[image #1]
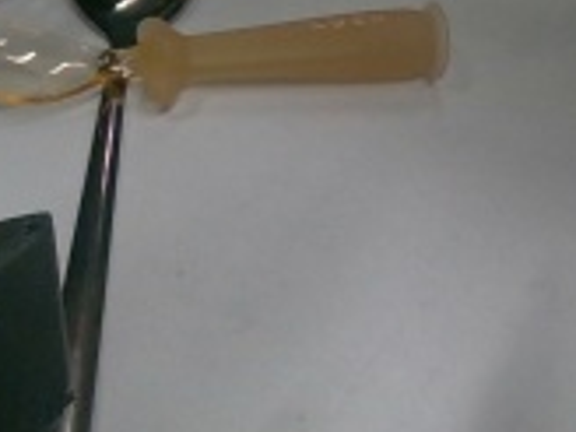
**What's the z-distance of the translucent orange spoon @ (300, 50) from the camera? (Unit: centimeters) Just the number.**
19.8

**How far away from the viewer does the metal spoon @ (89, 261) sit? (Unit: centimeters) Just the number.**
16.1

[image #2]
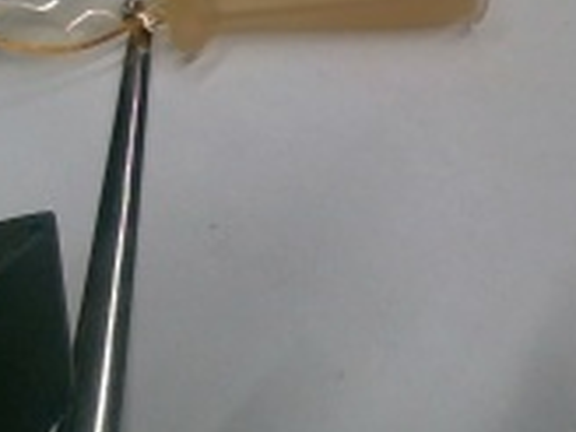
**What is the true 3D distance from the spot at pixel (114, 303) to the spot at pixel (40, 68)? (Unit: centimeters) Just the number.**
6.7

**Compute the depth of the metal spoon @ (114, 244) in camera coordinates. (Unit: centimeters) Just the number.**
15.1

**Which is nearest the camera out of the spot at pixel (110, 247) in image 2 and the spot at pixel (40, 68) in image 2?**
spot at pixel (110, 247) in image 2

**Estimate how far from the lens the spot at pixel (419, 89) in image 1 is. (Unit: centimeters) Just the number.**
20.8

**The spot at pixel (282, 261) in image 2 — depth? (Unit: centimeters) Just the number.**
15.1

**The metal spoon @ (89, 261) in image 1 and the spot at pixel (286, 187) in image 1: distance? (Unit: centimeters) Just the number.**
4.7

